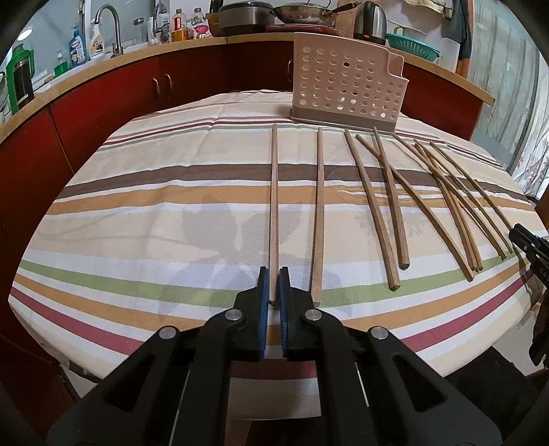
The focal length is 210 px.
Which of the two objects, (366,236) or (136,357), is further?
(366,236)

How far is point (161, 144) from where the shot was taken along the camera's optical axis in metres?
0.260

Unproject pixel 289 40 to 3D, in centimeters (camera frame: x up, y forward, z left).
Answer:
(70.7, 59.9, -5.7)

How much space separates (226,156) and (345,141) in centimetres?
16.1

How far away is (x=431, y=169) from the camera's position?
0.228 metres

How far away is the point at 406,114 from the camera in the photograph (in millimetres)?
600

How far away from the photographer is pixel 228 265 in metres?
0.137

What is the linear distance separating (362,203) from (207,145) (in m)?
0.196

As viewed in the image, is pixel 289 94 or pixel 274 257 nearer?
pixel 274 257

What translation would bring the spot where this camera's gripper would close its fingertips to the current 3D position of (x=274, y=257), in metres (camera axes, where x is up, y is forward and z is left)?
(0.011, 0.010, 0.000)

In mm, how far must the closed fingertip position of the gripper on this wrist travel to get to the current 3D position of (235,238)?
42

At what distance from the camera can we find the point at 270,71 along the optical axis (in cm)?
73.6

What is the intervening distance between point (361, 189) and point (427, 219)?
0.252 feet

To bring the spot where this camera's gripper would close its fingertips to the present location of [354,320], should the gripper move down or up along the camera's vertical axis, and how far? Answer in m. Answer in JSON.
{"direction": "down", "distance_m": 0.025}

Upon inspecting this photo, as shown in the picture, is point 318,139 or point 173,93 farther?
point 173,93

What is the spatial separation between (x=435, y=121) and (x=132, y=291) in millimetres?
922

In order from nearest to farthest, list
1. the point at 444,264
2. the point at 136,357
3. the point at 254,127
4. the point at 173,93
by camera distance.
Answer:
the point at 136,357
the point at 444,264
the point at 254,127
the point at 173,93

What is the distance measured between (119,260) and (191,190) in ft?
0.307

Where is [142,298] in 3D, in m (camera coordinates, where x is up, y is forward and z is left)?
(-0.052, 0.115, 0.089)

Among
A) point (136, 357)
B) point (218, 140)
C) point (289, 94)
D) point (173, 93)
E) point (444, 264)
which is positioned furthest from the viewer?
point (173, 93)

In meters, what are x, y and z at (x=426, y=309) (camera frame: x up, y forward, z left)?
(-0.062, 0.111, -0.107)

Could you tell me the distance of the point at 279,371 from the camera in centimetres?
9.2

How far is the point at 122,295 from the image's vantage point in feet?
0.376

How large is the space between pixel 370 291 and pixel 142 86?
2.586 feet

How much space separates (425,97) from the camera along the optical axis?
509 mm

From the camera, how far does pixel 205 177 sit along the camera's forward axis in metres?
0.201

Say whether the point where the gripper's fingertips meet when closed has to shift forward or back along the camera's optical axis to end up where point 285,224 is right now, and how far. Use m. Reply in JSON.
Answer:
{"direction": "forward", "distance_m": 0.031}
